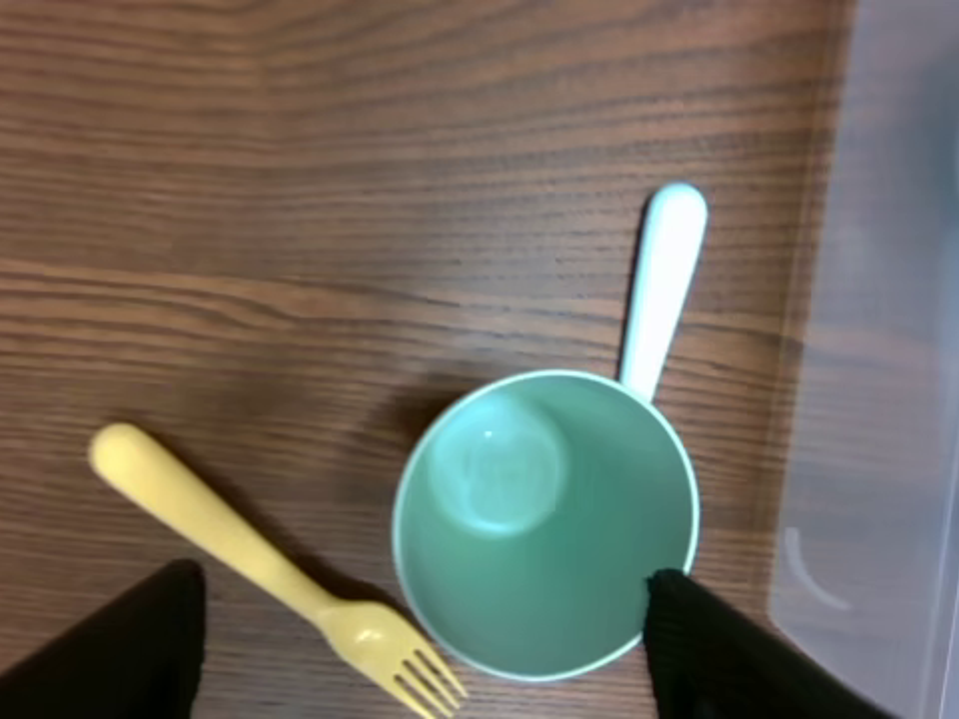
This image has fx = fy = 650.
Query: Is the gripper pointing at the teal bowl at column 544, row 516 tightly enough, meaning within 2 inches?
Result: no
Query: tcp to the teal bowl along the approach axis, how far
No need to be exact.
Result: 4 inches
Query: how far to strafe and how far to raise or lower to aim at the container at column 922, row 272
No need to be exact.
Result: right: 5 inches, up: 1 inch
